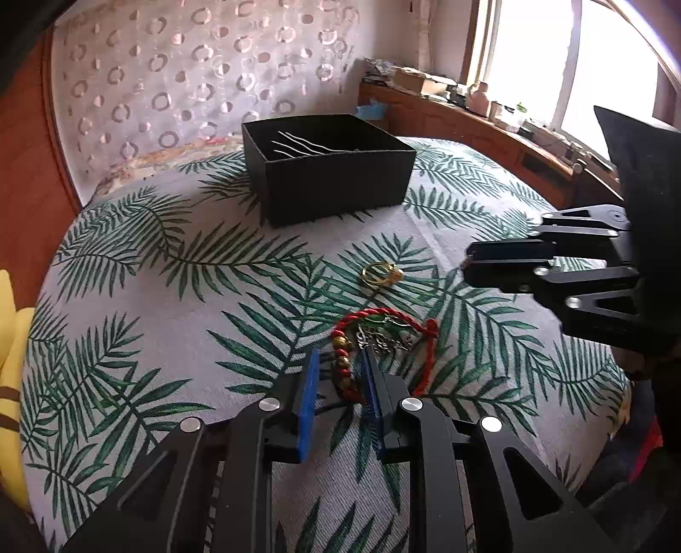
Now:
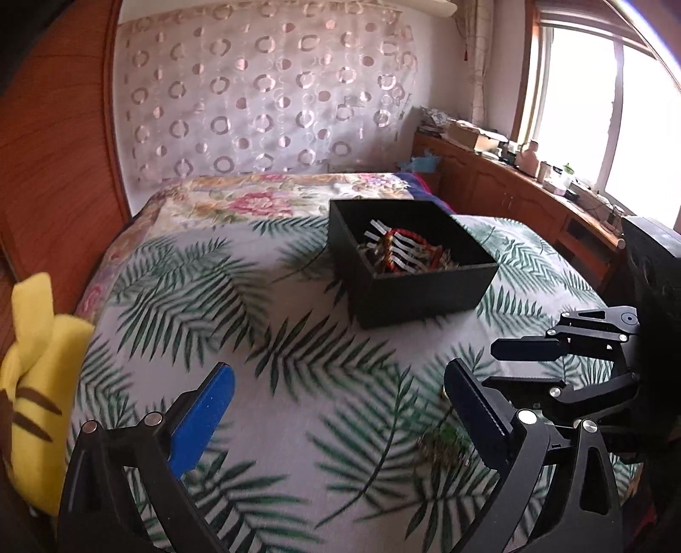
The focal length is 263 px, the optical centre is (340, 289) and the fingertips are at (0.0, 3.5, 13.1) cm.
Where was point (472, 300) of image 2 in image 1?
[394, 192]
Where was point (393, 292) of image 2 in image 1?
[293, 180]
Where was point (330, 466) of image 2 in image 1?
[233, 364]
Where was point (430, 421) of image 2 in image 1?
[347, 307]
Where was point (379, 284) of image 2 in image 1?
[272, 169]
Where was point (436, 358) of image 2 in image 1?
[353, 246]
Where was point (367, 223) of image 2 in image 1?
[275, 135]
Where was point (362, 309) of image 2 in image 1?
[270, 208]
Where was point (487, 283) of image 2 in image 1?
[406, 172]
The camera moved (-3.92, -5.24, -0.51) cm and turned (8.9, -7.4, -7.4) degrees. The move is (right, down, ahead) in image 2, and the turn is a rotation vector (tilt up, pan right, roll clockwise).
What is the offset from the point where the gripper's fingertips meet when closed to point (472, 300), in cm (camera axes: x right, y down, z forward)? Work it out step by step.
Match in image 1: (394, 192)
Lens distortion: too large to triangulate
Depth by eye ≈ 22.4 cm
Right of the camera ≈ 12.4 cm
Down from the camera ≈ 1.0 cm
Offset = (right, down, depth) - fingertips = (12.4, 1.0, 22.4) - (0.0, 3.5, 13.1) = (12.4, -2.5, 9.3) cm
If I closed now, would that point be between the fingertips? no
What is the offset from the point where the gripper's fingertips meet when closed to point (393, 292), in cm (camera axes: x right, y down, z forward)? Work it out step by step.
Match in image 1: (293, 180)
Lens distortion: too large to triangulate
Depth by eye ≈ 18.4 cm
Right of the camera = (x - centre x) × depth / focal length = (393 - 340) × 18.4 / 263 = 3.7 cm
Down from the camera = (y - centre y) × depth / focal length = (292 - 289) × 18.4 / 263 = 0.2 cm
Offset = (right, down, depth) - fingertips = (3.7, 0.2, 18.4) - (0.0, 3.5, 13.1) = (3.7, -3.3, 5.3) cm
If I closed now, would that point be between the fingertips? no
